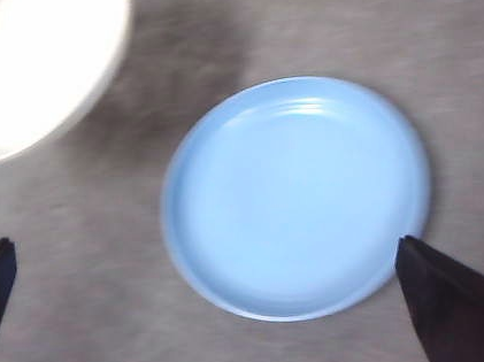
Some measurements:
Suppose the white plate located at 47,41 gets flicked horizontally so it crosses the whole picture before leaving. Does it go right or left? Right
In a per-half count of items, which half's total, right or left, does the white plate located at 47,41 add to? Left
